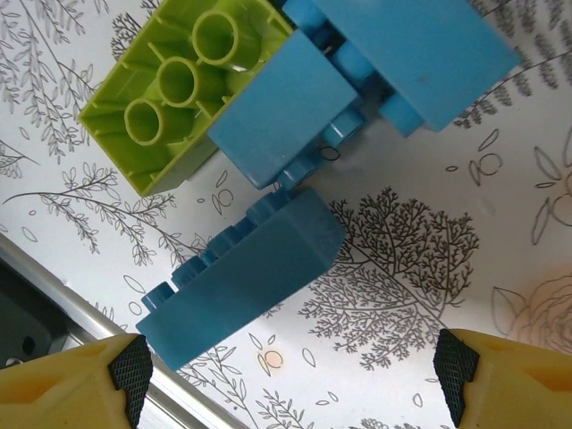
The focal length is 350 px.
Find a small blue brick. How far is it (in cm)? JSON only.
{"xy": [271, 125], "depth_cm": 8.0}
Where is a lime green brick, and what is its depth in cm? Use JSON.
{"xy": [199, 49], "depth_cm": 9.1}
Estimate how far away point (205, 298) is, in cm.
9.6
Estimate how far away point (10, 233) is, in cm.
15.7
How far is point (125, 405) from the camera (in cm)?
8.1
